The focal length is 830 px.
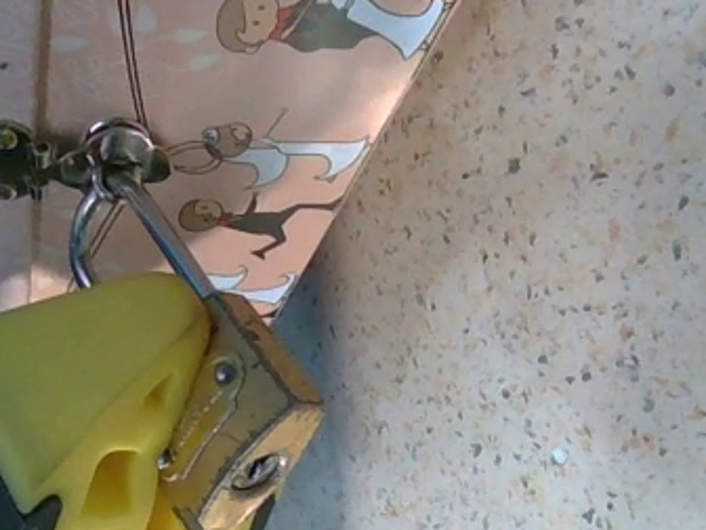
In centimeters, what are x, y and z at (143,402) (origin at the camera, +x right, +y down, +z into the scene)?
(-3.0, 2.0, 11.6)

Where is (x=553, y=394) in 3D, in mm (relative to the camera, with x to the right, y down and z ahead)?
(42, 28, 178)

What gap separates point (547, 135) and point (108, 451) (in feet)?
0.352

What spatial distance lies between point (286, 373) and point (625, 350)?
7.2 cm

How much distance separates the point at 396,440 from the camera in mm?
240

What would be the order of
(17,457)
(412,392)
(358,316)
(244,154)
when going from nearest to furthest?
1. (17,457)
2. (244,154)
3. (412,392)
4. (358,316)

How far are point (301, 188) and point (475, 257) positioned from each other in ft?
0.145

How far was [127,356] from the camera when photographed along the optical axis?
0.117 m

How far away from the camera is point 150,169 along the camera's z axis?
15.6 centimetres

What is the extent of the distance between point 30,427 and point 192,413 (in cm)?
2.4

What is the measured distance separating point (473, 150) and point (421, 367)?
6.1cm

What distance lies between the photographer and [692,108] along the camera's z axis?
14.2cm

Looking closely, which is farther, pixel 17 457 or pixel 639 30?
pixel 639 30

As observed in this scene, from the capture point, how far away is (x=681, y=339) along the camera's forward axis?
14.7 cm

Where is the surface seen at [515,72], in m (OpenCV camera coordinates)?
(0.033, -0.040, 0.178)

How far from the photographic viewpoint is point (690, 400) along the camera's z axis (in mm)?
147

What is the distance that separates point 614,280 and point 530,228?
2.5 centimetres

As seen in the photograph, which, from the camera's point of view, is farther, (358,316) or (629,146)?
(358,316)

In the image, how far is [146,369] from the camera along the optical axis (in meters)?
0.116

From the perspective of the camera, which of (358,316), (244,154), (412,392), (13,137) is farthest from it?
(358,316)

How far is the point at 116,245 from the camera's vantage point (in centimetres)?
17.2

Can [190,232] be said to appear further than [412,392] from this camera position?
No

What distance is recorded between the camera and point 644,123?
15.0 centimetres
